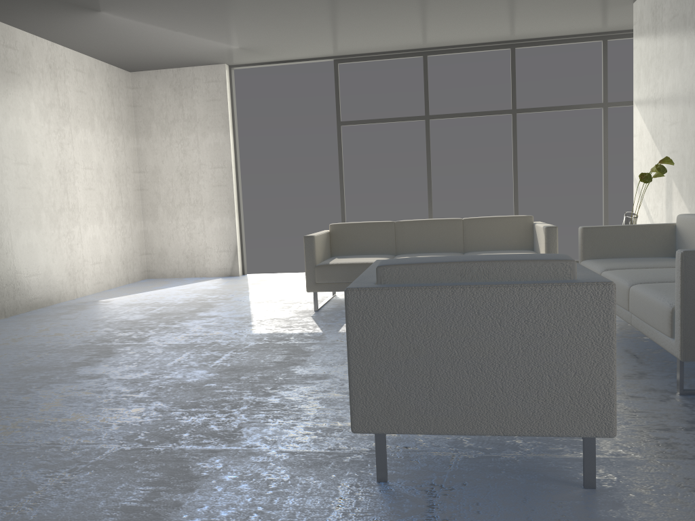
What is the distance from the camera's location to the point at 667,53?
4.67 m

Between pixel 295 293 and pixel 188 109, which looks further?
pixel 188 109

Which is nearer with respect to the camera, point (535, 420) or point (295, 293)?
point (535, 420)

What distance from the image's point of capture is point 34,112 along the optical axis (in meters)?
5.51

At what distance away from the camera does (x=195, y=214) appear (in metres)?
7.27

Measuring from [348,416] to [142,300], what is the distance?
388 cm

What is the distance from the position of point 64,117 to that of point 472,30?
4.17 m

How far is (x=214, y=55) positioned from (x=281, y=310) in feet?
10.9

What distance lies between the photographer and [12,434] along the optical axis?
2.35 meters

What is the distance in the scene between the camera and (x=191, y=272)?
7.35m

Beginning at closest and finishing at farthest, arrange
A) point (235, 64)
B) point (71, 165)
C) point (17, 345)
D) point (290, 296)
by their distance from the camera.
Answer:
point (17, 345)
point (290, 296)
point (71, 165)
point (235, 64)

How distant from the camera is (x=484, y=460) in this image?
6.31 ft

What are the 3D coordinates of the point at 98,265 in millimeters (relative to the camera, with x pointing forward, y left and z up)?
(6427, 2663, -54)

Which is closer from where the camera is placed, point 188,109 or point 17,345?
point 17,345

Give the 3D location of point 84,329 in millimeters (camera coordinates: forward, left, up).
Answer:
(4415, 1929, -505)

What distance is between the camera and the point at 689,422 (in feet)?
7.03

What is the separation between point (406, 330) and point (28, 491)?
4.17ft

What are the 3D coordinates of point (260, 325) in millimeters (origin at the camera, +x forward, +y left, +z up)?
(4225, 607, -460)

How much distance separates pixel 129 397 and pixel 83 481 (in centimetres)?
86

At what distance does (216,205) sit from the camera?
23.7 feet

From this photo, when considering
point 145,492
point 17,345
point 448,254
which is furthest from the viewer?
point 448,254

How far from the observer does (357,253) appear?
5.17 metres

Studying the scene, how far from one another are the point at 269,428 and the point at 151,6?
3996 mm
